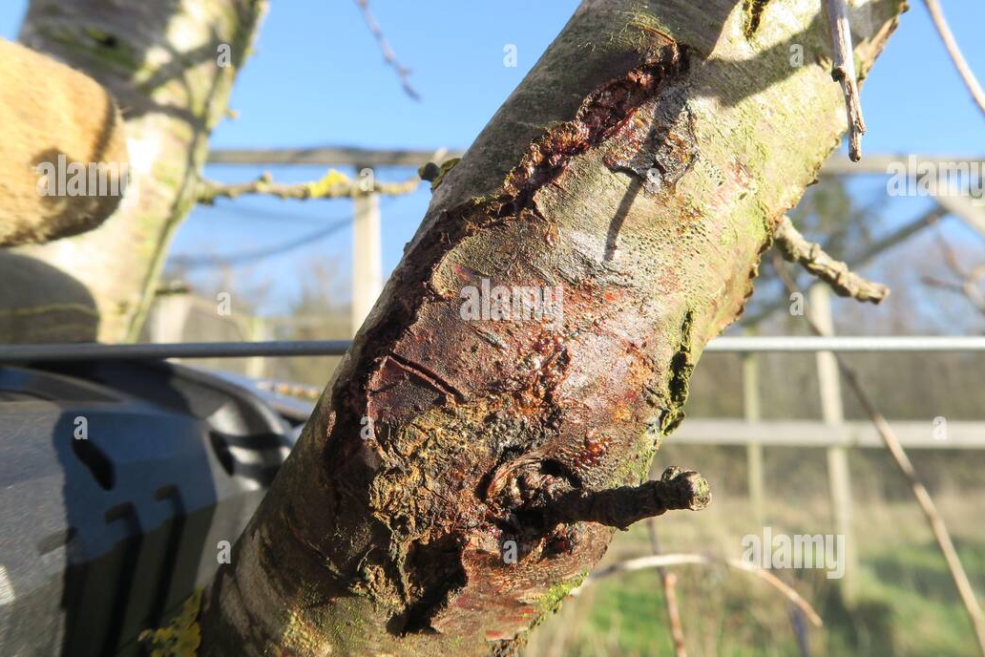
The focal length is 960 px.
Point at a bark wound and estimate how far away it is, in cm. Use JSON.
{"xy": [512, 392], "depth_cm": 25.1}
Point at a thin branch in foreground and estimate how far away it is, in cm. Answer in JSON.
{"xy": [929, 514], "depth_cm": 50.1}
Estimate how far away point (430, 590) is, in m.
0.259
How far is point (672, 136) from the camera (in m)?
0.258
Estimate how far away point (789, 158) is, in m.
0.271
